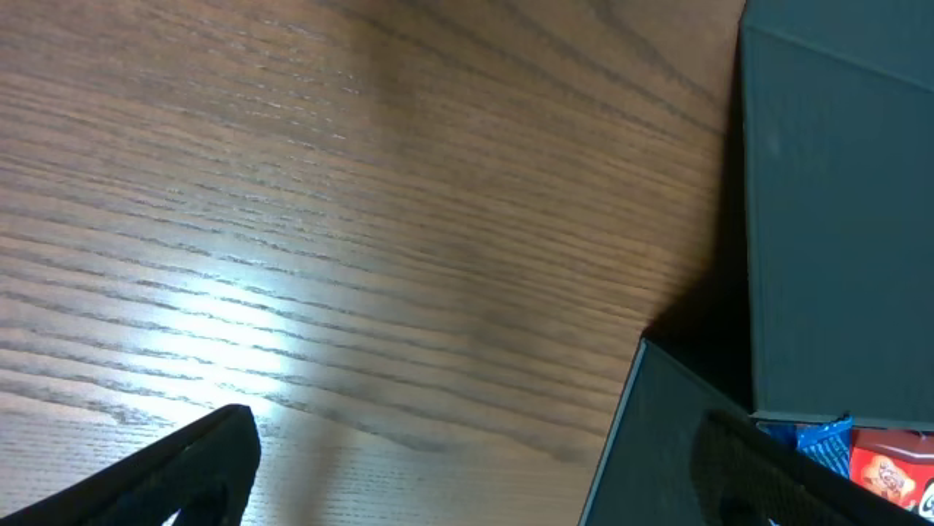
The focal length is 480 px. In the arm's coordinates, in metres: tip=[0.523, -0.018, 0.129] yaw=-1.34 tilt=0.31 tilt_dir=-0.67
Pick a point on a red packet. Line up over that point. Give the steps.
Red packet: pixel (893, 453)
Going straight down, the gripper lands at: (397, 262)
Gap right in the picture ≈ 0.242 m
Gap up in the picture ≈ -0.097 m
Picture right, in the arm's axes = (cos(yaw), sin(yaw)) = (cos(-1.34), sin(-1.34)) = (0.229, -0.973)
Picture up, in the arm's axes = (-sin(yaw), cos(yaw)) = (0.973, 0.229)
Move = gap right × picture right + gap up × picture up = 0.242 × (0.229, -0.973) + (-0.097) × (0.973, 0.229) = (-0.039, -0.258) m
Goal = tip + move = (0.523, -0.018) + (-0.039, -0.258) = (0.484, -0.276) m
Distance to move = √((-0.039)² + (-0.258)²) = 0.261 m
Lined up already (within 0.02 m)? 0.261 ≥ 0.02, so no
